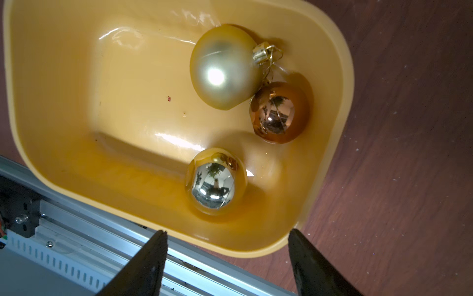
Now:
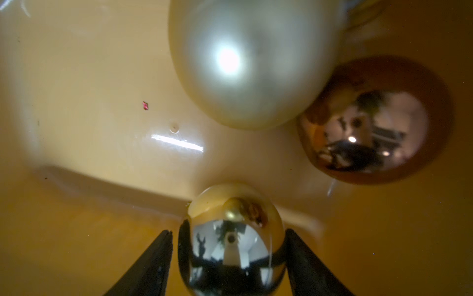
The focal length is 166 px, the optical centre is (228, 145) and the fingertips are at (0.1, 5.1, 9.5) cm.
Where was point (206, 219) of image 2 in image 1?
[202, 162]
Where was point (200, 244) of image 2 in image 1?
[198, 176]
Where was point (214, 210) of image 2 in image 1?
[207, 158]
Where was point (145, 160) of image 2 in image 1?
[163, 133]
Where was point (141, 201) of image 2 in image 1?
[156, 161]
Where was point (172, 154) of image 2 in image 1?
[181, 130]
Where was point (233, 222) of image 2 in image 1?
[217, 164]
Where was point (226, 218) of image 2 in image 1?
[213, 161]
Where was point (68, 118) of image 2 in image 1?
[120, 102]
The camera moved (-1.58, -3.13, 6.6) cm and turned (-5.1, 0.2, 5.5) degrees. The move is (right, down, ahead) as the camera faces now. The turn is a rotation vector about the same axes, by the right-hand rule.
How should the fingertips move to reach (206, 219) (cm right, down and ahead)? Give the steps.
In image 1: (202, 162)
Lens distortion: small
Without the rotation = (202, 162) rotated by (5.1, -0.2, -5.5) degrees = (203, 150)
Shift in y = 150 − 219 = -69 px
Pixels from centre = 150 − 145 = 5 px
Depth = (focal length × move down − pixels from centre × move ahead) ÷ shift = (166 × (-3.13) − 5 × 6.6) ÷ (-69) = (-519.58 − 33) ÷ (-69) = -552.58 ÷ (-69) = 8.0 cm
Right of the camera ≈ -1.1 cm
Down from the camera ≈ 3.3 cm
From the fingertips = (right, down, depth) − fingertips = (-1.1, 3.3, 8.0) − (0.1, 5.1, 9.5) = (-1.2, -1.8, -1.5) cm
Between the fingers? no
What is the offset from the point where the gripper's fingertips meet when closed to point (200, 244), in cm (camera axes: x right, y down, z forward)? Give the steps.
In image 1: (198, 176)
Lens distortion: small
Without the rotation = (198, 176) rotated by (5.1, -0.2, -5.5) degrees = (200, 164)
Shift in y = 164 − 244 = -80 px
Pixels from centre = 164 − 145 = 19 px
Depth = (focal length × move down − pixels from centre × move ahead) ÷ shift = (166 × (-3.13) − 19 × 6.6) ÷ (-80) = (-519.58 − 125.4) ÷ (-80) = -644.98 ÷ (-80) = 8.1 cm
Right of the camera ≈ -1.3 cm
Down from the camera ≈ 4.5 cm
From the fingertips = (right, down, depth) − fingertips = (-1.3, 4.5, 8.1) − (0.1, 5.1, 9.5) = (-1.4, -0.6, -1.4) cm
Between the fingers? maybe
